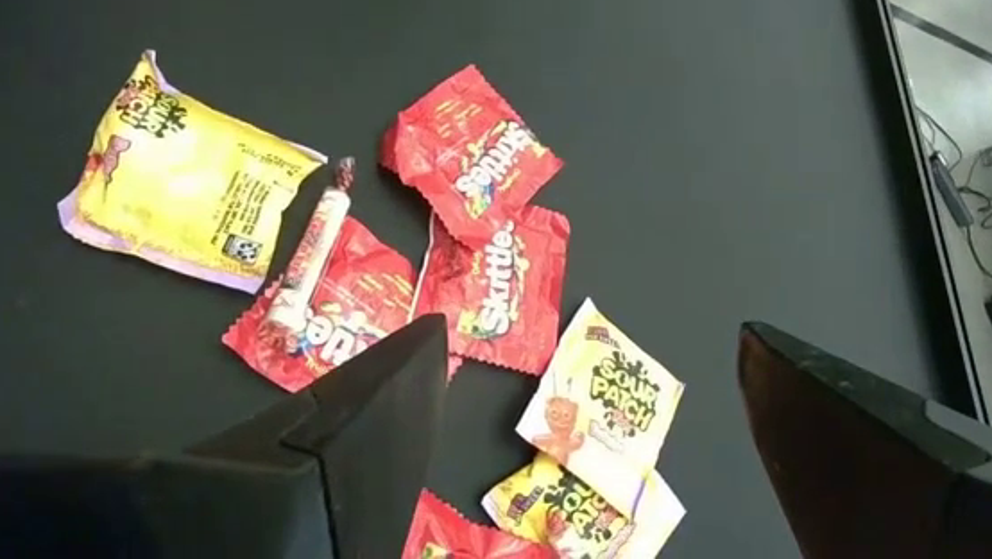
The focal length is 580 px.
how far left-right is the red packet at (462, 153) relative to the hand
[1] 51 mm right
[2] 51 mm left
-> 2
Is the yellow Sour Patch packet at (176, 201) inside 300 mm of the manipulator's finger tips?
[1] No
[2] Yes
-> 2
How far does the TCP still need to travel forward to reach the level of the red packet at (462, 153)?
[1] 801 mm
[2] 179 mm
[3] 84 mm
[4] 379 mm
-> 2
